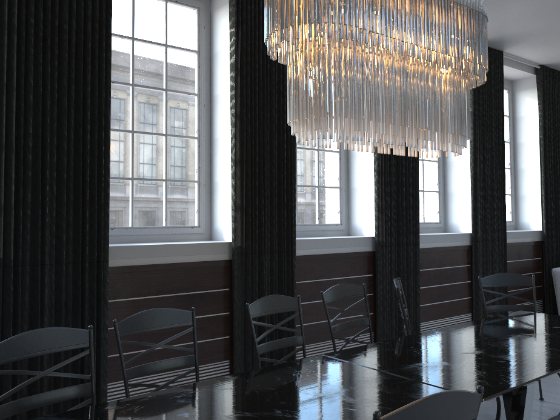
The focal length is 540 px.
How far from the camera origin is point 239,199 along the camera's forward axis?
3.98m

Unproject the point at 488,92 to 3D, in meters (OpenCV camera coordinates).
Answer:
(2.33, -1.32, 5.99)

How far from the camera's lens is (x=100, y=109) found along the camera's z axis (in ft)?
11.0

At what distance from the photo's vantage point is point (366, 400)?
6.66ft

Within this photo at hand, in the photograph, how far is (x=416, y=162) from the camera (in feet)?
17.1

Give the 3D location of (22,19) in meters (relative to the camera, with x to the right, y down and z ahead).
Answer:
(-1.49, -1.10, 3.06)

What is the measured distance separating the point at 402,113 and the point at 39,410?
2562mm

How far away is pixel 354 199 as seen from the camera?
16.9 feet

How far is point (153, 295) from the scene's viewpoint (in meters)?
3.62

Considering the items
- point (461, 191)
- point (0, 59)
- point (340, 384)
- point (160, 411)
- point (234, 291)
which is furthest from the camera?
point (461, 191)

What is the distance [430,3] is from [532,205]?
5402 millimetres

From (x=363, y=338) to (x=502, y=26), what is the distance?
340 centimetres

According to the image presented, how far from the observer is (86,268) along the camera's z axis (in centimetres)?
327

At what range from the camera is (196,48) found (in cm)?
424

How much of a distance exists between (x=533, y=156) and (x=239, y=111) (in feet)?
15.1

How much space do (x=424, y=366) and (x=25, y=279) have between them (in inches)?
87.0

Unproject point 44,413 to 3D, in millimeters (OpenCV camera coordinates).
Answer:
(-1356, 1168, 3122)

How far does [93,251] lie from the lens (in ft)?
10.8

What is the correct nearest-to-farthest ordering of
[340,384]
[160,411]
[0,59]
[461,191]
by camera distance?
[160,411]
[340,384]
[0,59]
[461,191]

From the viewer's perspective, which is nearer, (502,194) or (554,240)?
(502,194)

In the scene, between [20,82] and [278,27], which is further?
[20,82]

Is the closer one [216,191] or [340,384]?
[340,384]

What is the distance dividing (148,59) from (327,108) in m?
2.14
